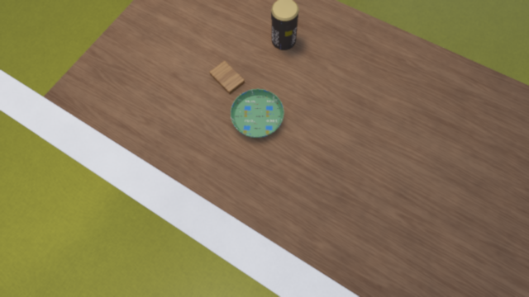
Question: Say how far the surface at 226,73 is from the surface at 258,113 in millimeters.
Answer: 136

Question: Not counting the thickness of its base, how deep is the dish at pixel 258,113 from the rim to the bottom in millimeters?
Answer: 19

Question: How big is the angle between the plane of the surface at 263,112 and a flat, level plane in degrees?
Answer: 0

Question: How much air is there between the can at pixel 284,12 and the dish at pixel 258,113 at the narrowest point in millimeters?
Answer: 137

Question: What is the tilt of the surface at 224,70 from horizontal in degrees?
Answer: 0

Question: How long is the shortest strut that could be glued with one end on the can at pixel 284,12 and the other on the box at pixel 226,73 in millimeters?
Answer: 130

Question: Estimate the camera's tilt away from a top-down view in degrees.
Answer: 20

